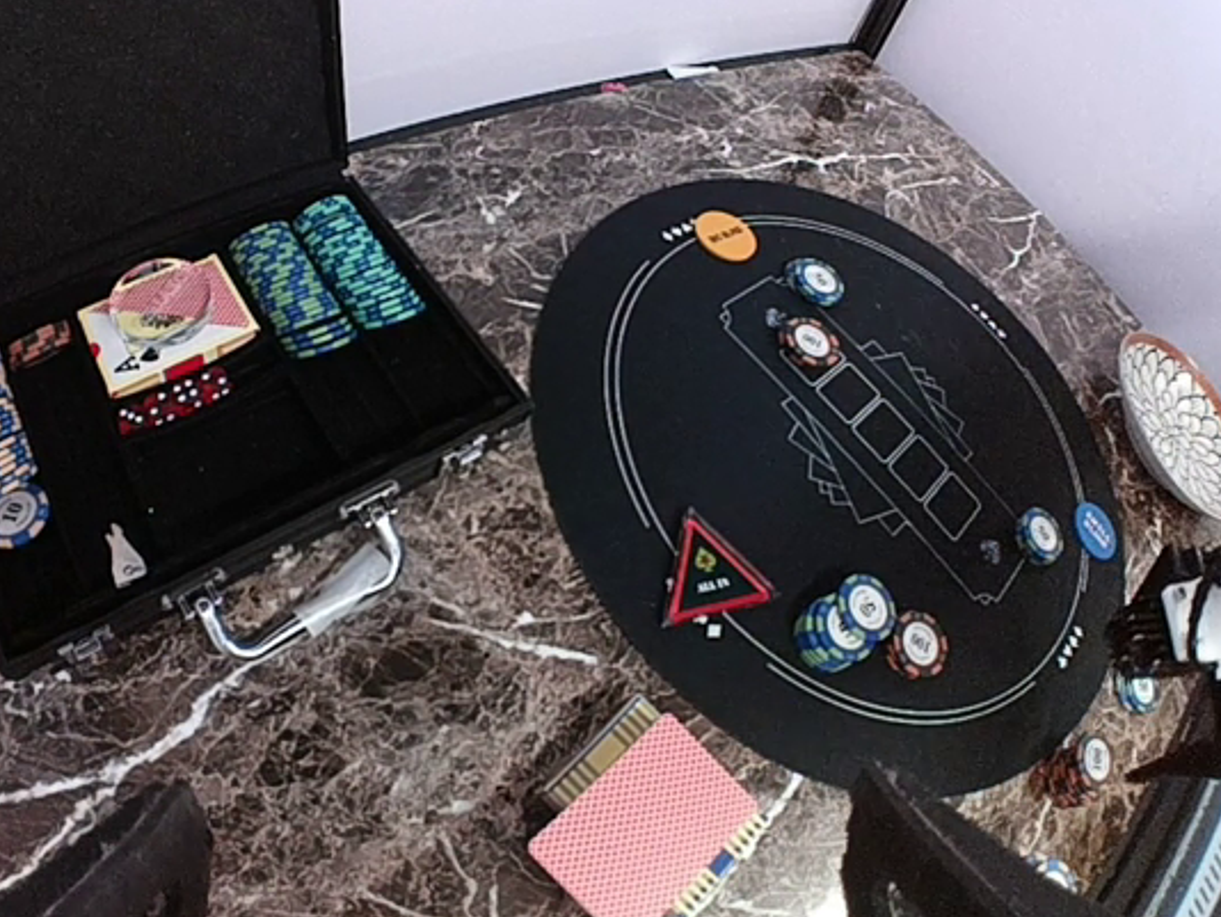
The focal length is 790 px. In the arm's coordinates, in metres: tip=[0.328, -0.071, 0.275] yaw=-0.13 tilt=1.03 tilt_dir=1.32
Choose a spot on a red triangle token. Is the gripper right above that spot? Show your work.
Red triangle token: pixel (714, 581)
Going straight down, the gripper lands at: (408, 870)
Offset right in the picture ≈ 0.154 m
Offset up in the picture ≈ 0.147 m
Picture right, in the arm's axes = (cos(yaw), sin(yaw)) = (cos(-0.13), sin(-0.13)) = (0.992, -0.130)
Picture up, in the arm's axes = (-sin(yaw), cos(yaw)) = (0.130, 0.992)
Move = offset right · picture right + offset up · picture up = 0.154 · (0.992, -0.130) + 0.147 · (0.130, 0.992) = (0.172, 0.126) m
Target = tip + move = (0.328, -0.071) + (0.172, 0.126) = (0.500, 0.055) m
Length of the move = √(0.172² + 0.126²) = 0.213 m
Lined up (within 0.02 m)? 0.213 ≥ 0.02, so no
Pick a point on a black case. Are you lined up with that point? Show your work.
Black case: pixel (62, 92)
Going straight down, the gripper lands at: (408, 870)
Offset right in the picture ≈ -0.217 m
Offset up in the picture ≈ 0.326 m
Picture right, in the arm's axes = (cos(yaw), sin(yaw)) = (cos(-0.13), sin(-0.13)) = (0.992, -0.130)
Picture up, in the arm's axes = (-sin(yaw), cos(yaw)) = (0.130, 0.992)
Move = offset right · picture right + offset up · picture up = -0.217 · (0.992, -0.130) + 0.326 · (0.130, 0.992) = (-0.173, 0.352) m
Target = tip + move = (0.328, -0.071) + (-0.173, 0.352) = (0.155, 0.281) m
Length of the move = √((-0.173)² + 0.352²) = 0.392 m
Lined up (within 0.02 m)? 0.392 ≥ 0.02, so no
